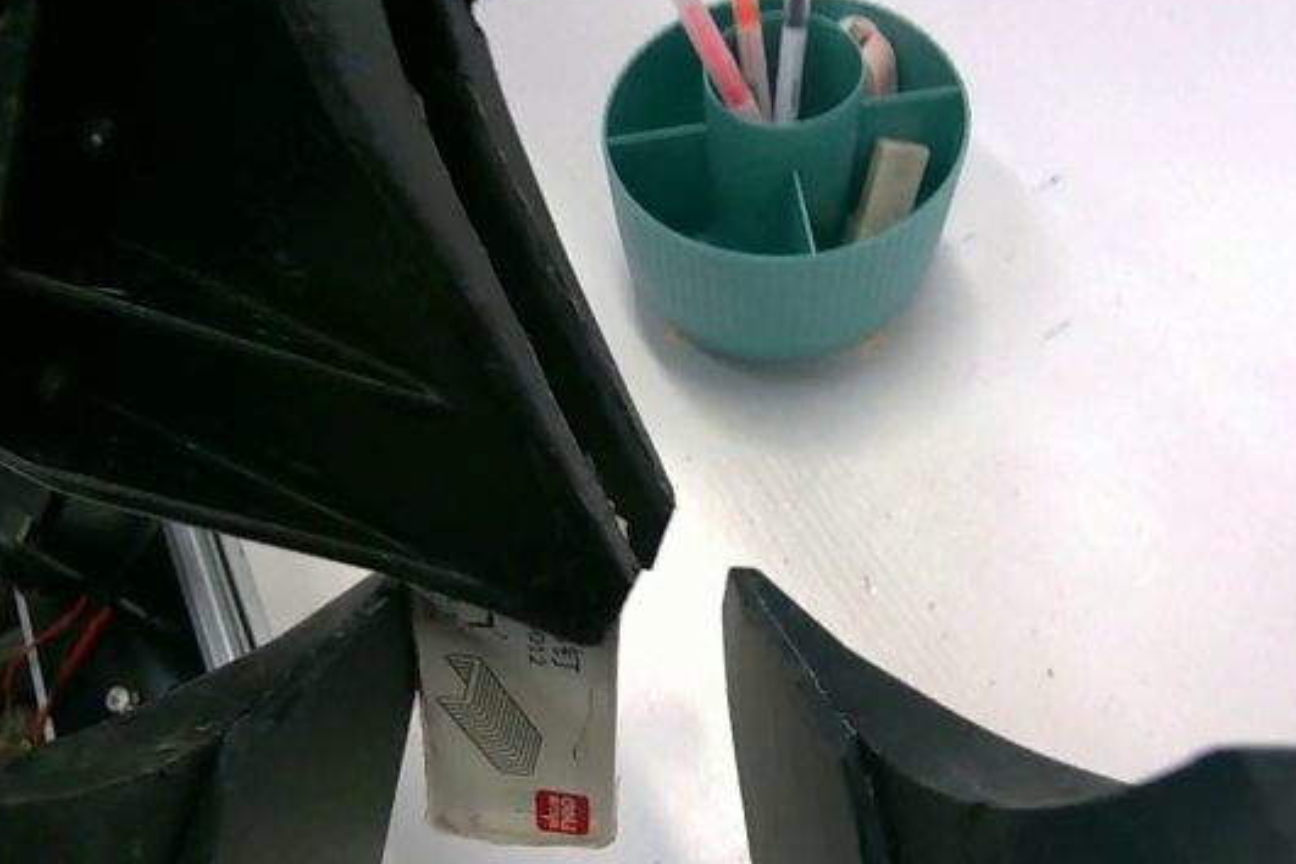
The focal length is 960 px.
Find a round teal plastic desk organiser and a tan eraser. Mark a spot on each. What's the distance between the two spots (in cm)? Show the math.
Round teal plastic desk organiser: at (728, 206), depth ≈ 41.3 cm
Tan eraser: at (896, 167), depth ≈ 40.1 cm
Offset across the image ≈ 7.1 cm
Depth offset = 41.3 - 40.1 = 1.2 cm
Total distance = √(offset across the image² + depth offset²) = √(7.1² + 1.2²) = 7.2 cm
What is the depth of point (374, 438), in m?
0.116
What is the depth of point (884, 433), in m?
0.427
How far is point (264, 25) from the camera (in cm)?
9.7
